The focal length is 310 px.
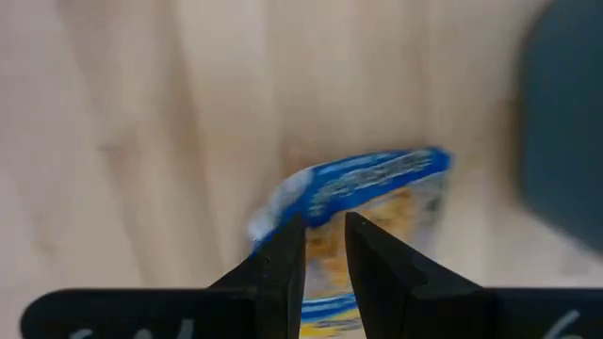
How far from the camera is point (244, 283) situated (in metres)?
0.058

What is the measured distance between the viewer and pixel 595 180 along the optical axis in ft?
0.489

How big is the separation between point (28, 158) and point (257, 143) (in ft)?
0.365

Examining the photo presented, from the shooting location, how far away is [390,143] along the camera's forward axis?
183 mm

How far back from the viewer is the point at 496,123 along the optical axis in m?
0.195

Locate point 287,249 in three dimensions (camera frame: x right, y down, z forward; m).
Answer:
(-0.003, 0.019, 0.075)

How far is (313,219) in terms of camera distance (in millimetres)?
136

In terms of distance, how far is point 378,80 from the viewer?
0.173m

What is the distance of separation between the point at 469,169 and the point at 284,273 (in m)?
0.178

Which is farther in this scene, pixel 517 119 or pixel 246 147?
pixel 517 119

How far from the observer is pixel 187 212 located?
6.65 inches

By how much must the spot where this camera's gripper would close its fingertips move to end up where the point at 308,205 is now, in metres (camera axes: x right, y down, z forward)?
(-0.006, -0.003, 0.028)

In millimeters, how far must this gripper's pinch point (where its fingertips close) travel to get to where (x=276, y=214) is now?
43

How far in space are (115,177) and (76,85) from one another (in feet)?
0.156

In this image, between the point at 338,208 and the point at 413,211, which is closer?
the point at 338,208

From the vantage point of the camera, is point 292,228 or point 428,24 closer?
point 292,228

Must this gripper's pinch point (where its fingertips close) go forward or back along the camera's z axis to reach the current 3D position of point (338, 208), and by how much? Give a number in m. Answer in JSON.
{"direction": "forward", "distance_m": 0.030}

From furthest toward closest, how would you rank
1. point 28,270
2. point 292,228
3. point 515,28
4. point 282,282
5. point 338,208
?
point 515,28 → point 28,270 → point 338,208 → point 292,228 → point 282,282

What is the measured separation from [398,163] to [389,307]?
0.100 m

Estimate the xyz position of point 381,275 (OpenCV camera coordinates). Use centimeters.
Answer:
(1.9, 2.5, 7.2)

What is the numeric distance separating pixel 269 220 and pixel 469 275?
164mm

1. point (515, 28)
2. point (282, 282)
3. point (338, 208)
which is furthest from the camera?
point (515, 28)

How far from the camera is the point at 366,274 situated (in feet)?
0.269

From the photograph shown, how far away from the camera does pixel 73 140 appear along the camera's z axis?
0.490ft

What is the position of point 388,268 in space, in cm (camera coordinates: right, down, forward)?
(2.0, 2.1, 6.7)

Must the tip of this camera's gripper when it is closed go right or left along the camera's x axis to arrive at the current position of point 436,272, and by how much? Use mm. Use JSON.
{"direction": "right", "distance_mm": 18}

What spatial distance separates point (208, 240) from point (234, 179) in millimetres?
39
